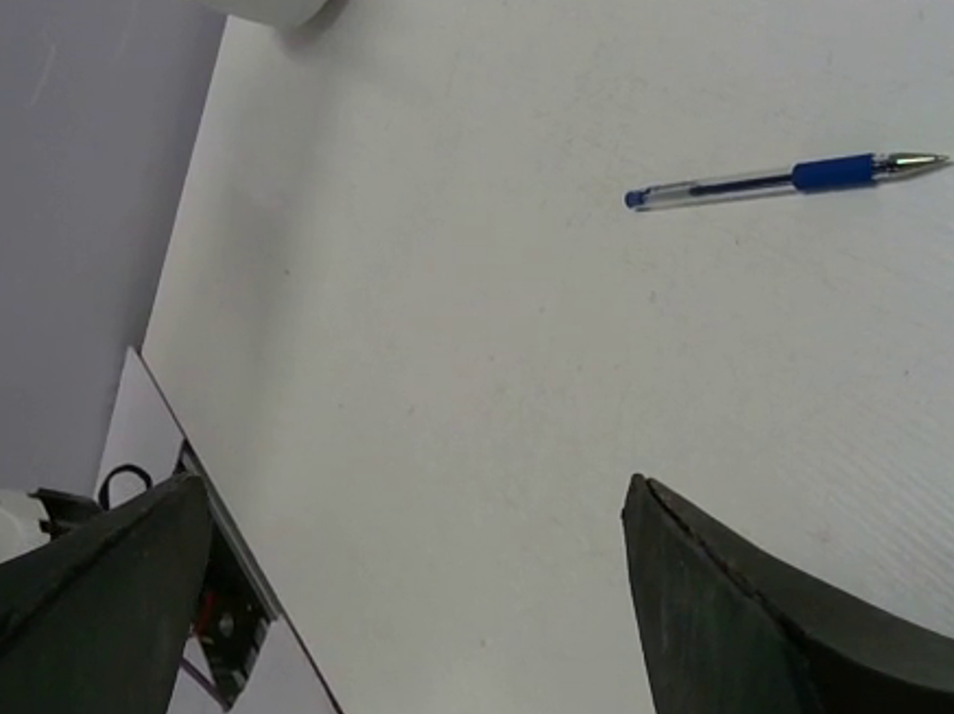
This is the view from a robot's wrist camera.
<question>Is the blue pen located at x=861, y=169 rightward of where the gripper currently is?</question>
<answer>Yep</answer>
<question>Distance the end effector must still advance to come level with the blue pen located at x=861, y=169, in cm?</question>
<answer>18.0</answer>
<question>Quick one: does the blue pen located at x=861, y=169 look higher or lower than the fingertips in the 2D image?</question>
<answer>Higher</answer>
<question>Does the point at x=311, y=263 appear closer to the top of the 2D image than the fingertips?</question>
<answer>Yep</answer>
